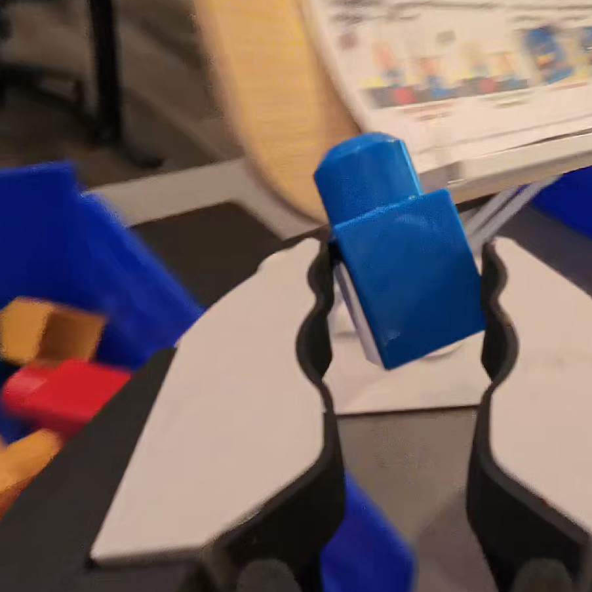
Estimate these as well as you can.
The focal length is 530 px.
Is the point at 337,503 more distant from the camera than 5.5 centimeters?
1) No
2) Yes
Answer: 2
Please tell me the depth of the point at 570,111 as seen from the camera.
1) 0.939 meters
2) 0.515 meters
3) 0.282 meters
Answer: 3
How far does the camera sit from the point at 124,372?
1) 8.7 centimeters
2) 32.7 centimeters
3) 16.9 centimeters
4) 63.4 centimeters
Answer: 2
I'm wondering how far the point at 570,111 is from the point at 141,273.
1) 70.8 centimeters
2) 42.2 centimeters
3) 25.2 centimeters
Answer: 3
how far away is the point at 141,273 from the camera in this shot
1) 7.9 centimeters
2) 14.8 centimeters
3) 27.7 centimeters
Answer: 3
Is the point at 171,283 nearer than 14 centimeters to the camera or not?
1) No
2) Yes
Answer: 1
